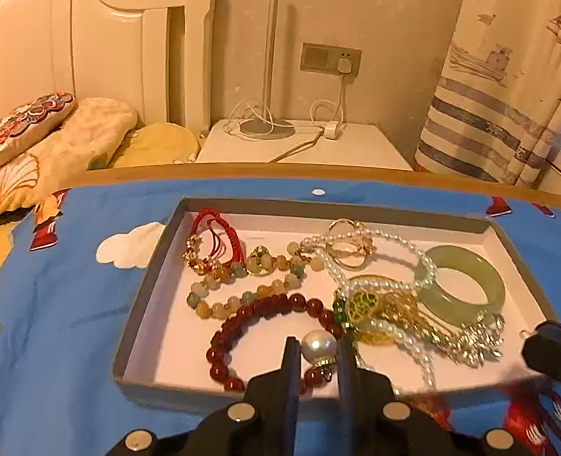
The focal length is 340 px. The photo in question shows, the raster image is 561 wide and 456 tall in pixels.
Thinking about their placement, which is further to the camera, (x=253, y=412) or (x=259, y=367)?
(x=259, y=367)

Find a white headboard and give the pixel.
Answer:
(48,49)

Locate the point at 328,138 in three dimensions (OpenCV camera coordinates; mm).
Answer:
(125, -243, 886)

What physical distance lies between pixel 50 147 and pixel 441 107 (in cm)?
93.7

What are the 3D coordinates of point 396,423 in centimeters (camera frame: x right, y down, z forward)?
(2.7, 4.6, 6.7)

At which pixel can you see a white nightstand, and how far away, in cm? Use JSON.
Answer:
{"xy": [357, 149], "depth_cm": 85.2}

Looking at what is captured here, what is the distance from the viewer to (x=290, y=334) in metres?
0.205

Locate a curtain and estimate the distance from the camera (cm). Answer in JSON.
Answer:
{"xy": [527, 49], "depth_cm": 54.1}

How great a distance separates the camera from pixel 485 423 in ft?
0.495

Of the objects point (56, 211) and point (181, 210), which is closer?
point (181, 210)

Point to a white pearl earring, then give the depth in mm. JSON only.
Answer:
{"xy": [319, 345], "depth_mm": 123}

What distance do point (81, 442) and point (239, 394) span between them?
0.103 metres

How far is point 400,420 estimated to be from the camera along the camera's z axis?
6.8 centimetres

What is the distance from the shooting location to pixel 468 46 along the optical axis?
2.054ft

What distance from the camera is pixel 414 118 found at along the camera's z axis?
101.3cm

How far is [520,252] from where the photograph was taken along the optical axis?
29.1 cm

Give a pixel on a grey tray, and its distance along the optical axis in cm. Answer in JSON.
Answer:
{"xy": [135, 321], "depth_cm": 17.9}

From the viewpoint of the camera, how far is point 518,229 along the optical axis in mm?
328

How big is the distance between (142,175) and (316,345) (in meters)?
0.321

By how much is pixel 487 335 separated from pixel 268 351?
147 millimetres

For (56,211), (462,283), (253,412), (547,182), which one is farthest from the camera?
(547,182)

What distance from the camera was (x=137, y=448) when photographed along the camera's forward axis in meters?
0.061

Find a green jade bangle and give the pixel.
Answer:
(460,283)
